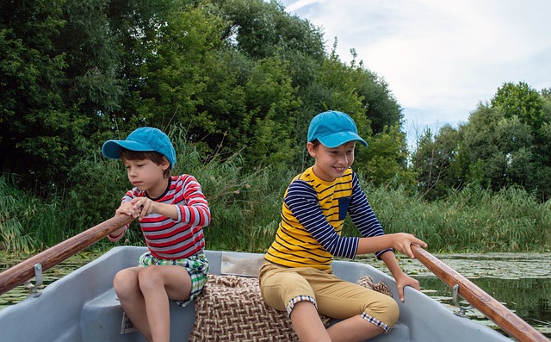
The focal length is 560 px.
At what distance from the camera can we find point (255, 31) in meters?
17.3

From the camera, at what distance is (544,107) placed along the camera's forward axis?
24641 mm

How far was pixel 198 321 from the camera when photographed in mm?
1988

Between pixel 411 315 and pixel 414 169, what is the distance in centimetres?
1998

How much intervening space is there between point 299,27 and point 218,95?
634cm

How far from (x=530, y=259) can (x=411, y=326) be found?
517 cm

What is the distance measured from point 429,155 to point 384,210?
1611 centimetres

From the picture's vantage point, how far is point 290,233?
2.00 meters

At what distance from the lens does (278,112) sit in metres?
14.5

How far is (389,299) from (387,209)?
18.5 ft

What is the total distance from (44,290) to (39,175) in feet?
22.6

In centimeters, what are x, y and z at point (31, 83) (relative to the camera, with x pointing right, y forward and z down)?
(-336, 771, -121)

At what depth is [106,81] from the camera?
9.04m

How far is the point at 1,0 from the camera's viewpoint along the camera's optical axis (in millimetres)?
7754

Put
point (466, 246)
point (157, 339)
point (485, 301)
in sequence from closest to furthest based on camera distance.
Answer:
1. point (485, 301)
2. point (157, 339)
3. point (466, 246)

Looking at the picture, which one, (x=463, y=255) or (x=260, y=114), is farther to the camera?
(x=260, y=114)

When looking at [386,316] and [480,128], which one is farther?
[480,128]

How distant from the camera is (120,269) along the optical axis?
2.51m

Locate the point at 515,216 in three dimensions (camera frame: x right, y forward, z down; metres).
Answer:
(3.63, 8.48, 0.69)

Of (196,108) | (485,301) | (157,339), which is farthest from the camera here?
(196,108)

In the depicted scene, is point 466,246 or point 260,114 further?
point 260,114

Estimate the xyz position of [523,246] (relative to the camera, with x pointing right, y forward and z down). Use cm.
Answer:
(357, 805, 109)

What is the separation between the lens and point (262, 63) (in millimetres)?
15984
